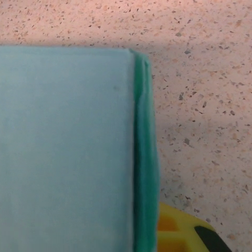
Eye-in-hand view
The distance between the lens and the point at (219, 91) is 14.0 cm.
The distance between the camera and the point at (3, 39) comes out to 18.8 cm.
The camera sees the point at (24, 23) at a depth of 18.9 cm.
The depth of the point at (202, 187) is 12.4 cm.
Along the camera's viewing axis, the point at (170, 193) is 12.5 cm out.
The camera is separated from the point at (202, 81) by 14.4 cm.
